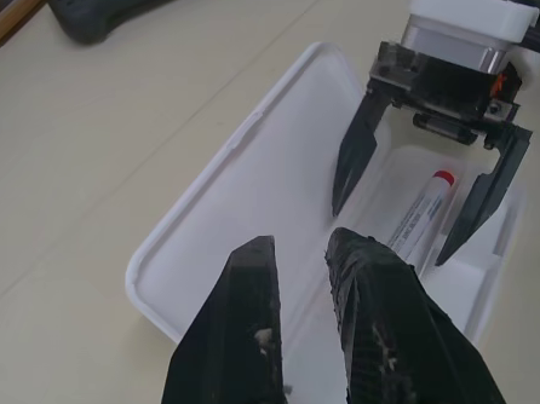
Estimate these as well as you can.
Along the camera's viewing axis, point column 369, row 289 is 75 mm out.
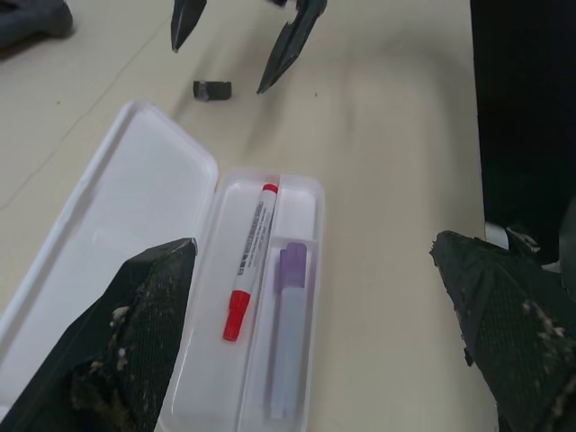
Along the camera's viewing axis, point column 165, row 310 is 78 mm out.
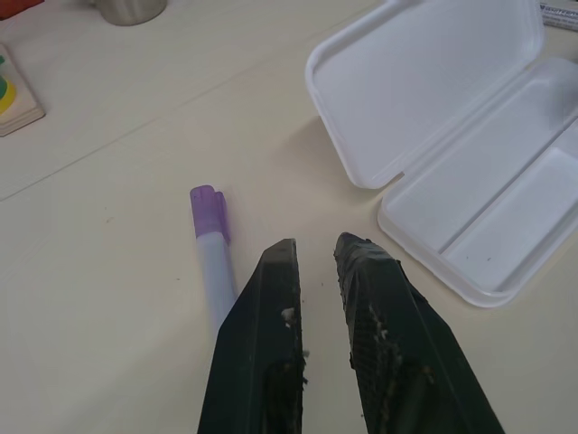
Along the camera's viewing axis, point column 281, row 53 is 340 mm out.
